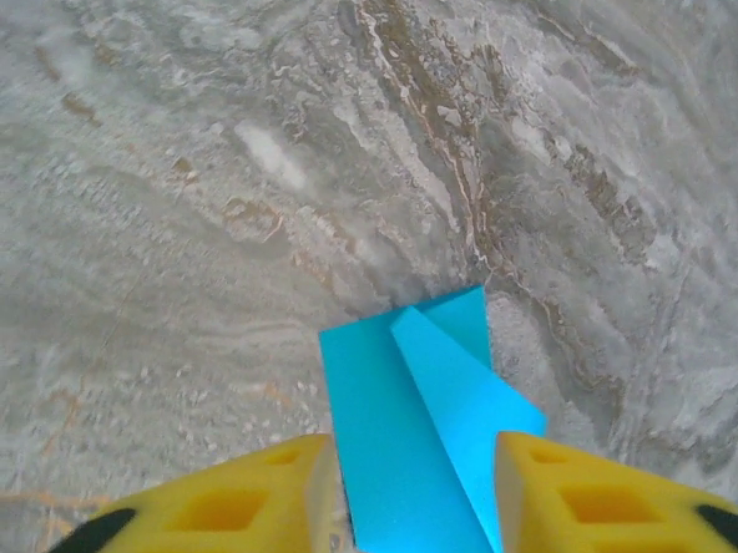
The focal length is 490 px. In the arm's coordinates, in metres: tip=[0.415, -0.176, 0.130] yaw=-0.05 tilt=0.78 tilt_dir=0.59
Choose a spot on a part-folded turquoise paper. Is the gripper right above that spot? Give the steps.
Part-folded turquoise paper: pixel (419, 400)
Going straight down, the gripper lands at: (224, 365)
Error right in the image ≈ 0.082 m
Error up in the image ≈ -0.024 m
Image right, in the arm's axes = (cos(yaw), sin(yaw)) = (cos(-0.05), sin(-0.05)) = (0.999, -0.050)
Image up, in the arm's axes = (-sin(yaw), cos(yaw)) = (0.050, 0.999)
Move = error right × image right + error up × image up = 0.082 × (0.999, -0.050) + (-0.024) × (0.050, 0.999) = (0.081, -0.028) m
Target = tip + move = (0.415, -0.176) + (0.081, -0.028) = (0.496, -0.204) m
Length of the move = √(0.081² + (-0.028)²) = 0.086 m
Lined up (within 0.02 m)? 0.086 ≥ 0.02, so no
